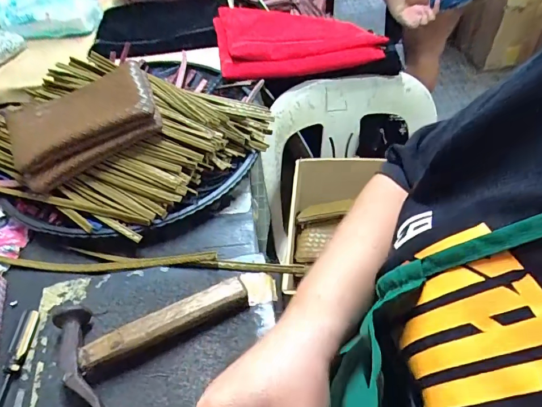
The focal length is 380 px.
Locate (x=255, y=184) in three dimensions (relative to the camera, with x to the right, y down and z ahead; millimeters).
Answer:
(-66, -77, 1550)

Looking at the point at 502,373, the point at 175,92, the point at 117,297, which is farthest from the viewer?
the point at 175,92

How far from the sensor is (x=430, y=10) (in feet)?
3.965

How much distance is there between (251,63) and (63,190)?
409 mm

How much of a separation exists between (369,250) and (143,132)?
40.1 cm

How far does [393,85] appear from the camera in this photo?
0.800m

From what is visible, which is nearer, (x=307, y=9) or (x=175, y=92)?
(x=175, y=92)

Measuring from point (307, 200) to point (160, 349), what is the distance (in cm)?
56.5

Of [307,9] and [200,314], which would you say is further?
[307,9]

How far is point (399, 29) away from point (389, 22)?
0.162 ft

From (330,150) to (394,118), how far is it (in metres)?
0.163

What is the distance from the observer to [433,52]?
1.402 meters

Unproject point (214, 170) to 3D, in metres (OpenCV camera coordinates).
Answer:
(-0.086, -0.050, 0.579)

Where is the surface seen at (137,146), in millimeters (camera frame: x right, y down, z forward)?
(-196, -83, 558)

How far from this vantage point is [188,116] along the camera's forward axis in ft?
1.924

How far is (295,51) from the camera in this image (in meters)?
0.790

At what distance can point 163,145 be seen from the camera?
557mm

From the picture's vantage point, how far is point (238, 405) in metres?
0.184

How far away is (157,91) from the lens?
60.7 centimetres

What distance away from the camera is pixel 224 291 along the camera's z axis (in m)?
0.423

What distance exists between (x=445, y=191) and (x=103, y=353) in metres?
0.347

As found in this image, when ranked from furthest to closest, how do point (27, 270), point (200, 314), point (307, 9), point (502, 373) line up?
point (307, 9) → point (27, 270) → point (200, 314) → point (502, 373)

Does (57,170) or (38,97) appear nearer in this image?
(57,170)
